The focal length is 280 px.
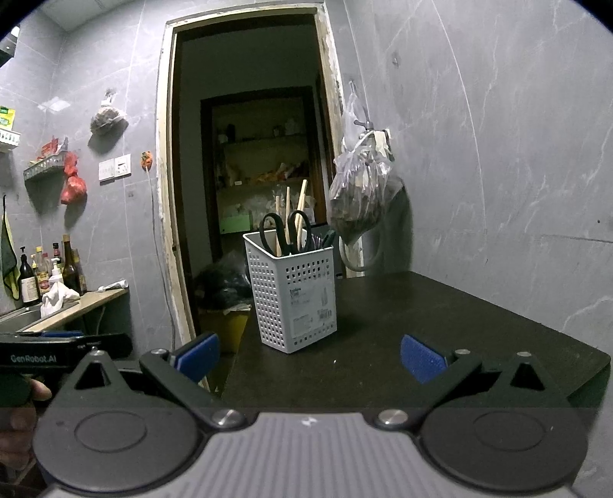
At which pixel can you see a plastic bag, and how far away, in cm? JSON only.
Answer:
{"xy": [362, 195], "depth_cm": 77.3}

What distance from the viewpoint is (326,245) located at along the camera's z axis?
17.46 inches

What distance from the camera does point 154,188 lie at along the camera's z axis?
38.66 inches

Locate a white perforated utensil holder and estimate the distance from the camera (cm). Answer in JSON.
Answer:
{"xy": [293, 295], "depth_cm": 39.4}

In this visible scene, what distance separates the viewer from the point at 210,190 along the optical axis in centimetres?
215.4

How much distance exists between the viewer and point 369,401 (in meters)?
0.27

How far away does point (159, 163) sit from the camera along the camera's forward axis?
3.203 feet

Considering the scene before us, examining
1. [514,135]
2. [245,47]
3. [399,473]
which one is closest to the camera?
[399,473]

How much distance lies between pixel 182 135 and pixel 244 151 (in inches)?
22.18

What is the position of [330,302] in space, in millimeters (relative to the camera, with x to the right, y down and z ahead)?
(30, 58, 445)

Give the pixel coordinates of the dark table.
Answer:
(422, 330)

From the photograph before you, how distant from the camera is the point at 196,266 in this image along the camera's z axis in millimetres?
2176

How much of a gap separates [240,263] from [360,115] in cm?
144.2

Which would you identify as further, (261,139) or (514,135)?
(261,139)

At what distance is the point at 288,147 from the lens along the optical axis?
2.23 meters

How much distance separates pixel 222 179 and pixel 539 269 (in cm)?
226.9

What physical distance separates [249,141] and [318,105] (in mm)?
654

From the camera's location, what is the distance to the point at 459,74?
43.0 centimetres

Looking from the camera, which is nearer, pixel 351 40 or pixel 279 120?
pixel 351 40

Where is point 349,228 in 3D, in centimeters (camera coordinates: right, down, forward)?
(11.0, -10.8, 80.7)

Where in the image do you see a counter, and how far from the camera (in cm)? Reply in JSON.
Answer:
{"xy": [84, 304], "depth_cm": 76.3}
